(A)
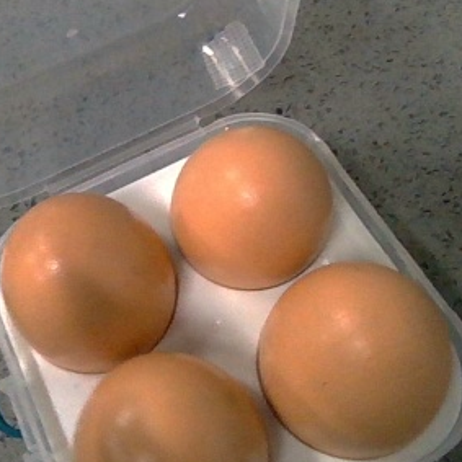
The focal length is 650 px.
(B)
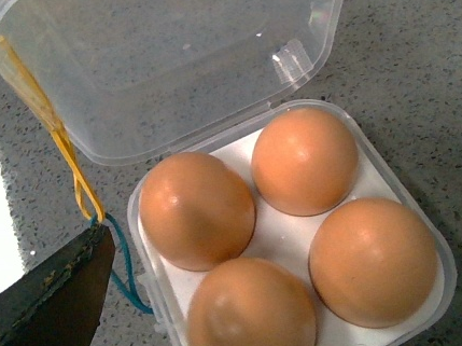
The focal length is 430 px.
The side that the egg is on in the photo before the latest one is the right.
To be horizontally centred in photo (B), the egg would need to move left.
